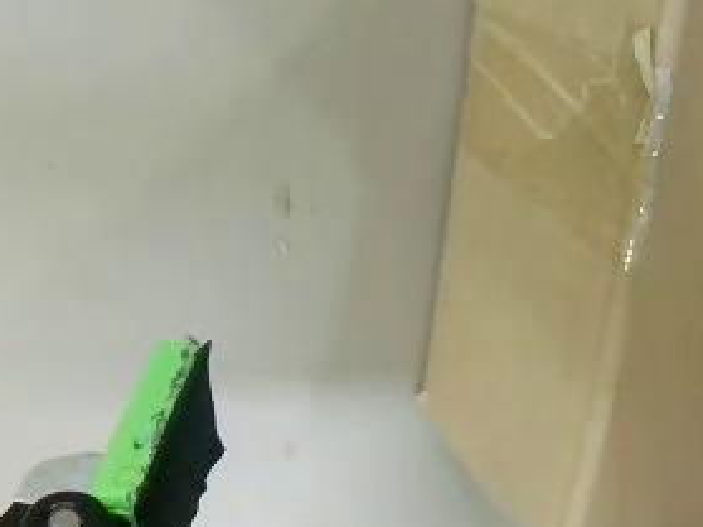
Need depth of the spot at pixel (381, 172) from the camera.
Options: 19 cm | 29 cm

29 cm

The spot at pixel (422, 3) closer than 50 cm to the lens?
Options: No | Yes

Yes

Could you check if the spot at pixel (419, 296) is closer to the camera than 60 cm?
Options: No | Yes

Yes

